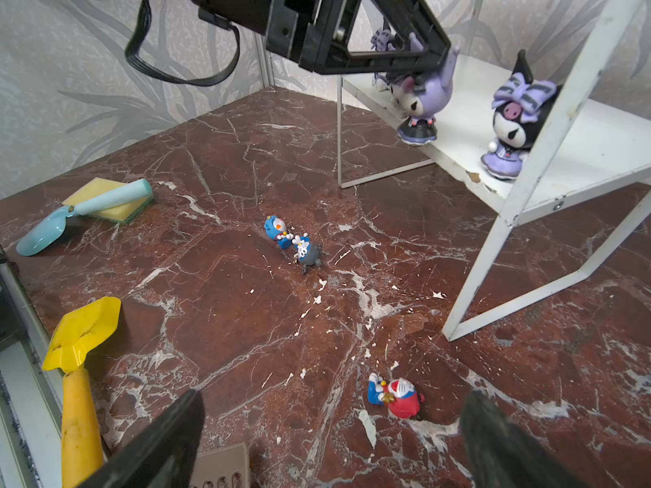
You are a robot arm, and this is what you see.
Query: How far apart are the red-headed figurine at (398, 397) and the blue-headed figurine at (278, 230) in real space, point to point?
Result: around 241 millimeters
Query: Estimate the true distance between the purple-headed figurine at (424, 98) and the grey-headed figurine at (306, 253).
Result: around 211 millimeters
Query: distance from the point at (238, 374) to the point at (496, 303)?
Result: around 293 millimeters
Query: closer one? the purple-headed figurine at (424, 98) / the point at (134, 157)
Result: the purple-headed figurine at (424, 98)
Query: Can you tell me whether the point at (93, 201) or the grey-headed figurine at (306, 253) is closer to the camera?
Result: the grey-headed figurine at (306, 253)
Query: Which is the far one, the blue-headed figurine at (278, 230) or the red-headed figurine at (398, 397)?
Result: the blue-headed figurine
